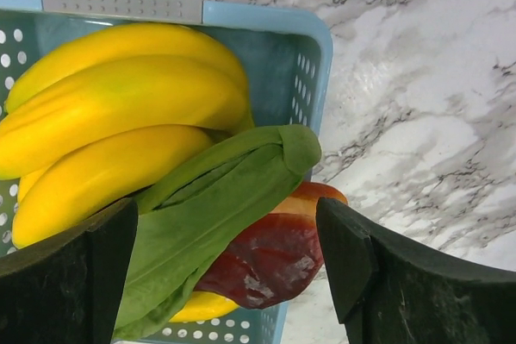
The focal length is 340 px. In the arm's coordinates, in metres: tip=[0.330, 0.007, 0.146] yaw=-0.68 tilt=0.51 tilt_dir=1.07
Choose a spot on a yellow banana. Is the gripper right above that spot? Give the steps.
Yellow banana: pixel (128, 161)
Where the gripper would land: (229, 192)
Error right in the image ≈ -0.056 m
Error up in the image ≈ 0.005 m
Image right, in the arm's axes = (cos(yaw), sin(yaw)) = (cos(-0.68), sin(-0.68)) = (0.778, -0.629)
Image up, in the arm's axes = (-sin(yaw), cos(yaw)) = (0.629, 0.778)
Move = error right × image right + error up × image up = -0.056 × (0.778, -0.629) + 0.005 × (0.629, 0.778) = (-0.040, 0.039) m
New position = tip + move = (0.330, 0.007) + (-0.040, 0.039) = (0.290, 0.046) m
Length of the move = √((-0.040)² + 0.039²) = 0.056 m
Lined up (within 0.02 m)? 0.056 ≥ 0.02, so no
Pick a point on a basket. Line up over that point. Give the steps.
Basket: pixel (15, 23)
Where the gripper would land: (229, 192)
Error right in the image ≈ -0.154 m
Error up in the image ≈ 0.075 m
Image right, in the arm's axes = (cos(yaw), sin(yaw)) = (cos(-0.68), sin(-0.68)) = (0.778, -0.629)
Image up, in the arm's axes = (-sin(yaw), cos(yaw)) = (0.629, 0.778)
Move = error right × image right + error up × image up = -0.154 × (0.778, -0.629) + 0.075 × (0.629, 0.778) = (-0.073, 0.155) m
New position = tip + move = (0.330, 0.007) + (-0.073, 0.155) = (0.257, 0.162) m
Length of the move = √((-0.073)² + 0.155²) = 0.171 m
Lined up before the move (within 0.02 m)? 0.171 ≥ 0.02, so no
